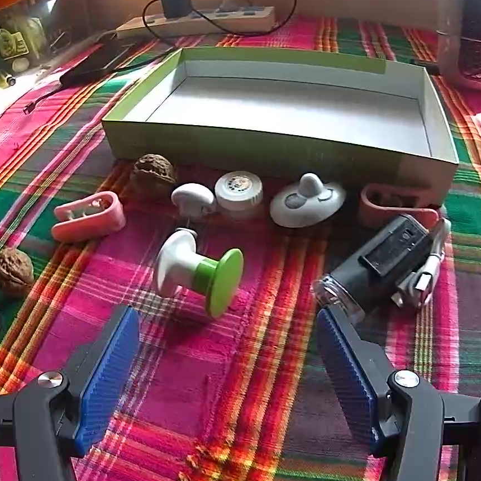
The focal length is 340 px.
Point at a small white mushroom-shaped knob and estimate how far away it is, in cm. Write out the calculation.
Pixel: (192, 199)
Edges: (177, 209), (211, 191)
Apparent span = sqrt((211 - 177)^2 + (209 - 191)^2) = 38 px
Real span: about 2.2 cm
Depth = focal length * real span / apparent span = 340 * 2.2 / 38 = 19.7 cm
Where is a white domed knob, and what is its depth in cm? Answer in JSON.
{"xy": [306, 200], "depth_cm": 17.5}
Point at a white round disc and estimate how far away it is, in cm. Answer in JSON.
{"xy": [239, 191], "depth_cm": 18.8}
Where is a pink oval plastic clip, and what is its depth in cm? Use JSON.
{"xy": [86, 218], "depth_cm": 19.2}
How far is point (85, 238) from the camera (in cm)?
20.2
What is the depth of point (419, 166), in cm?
17.3
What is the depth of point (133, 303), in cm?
17.0
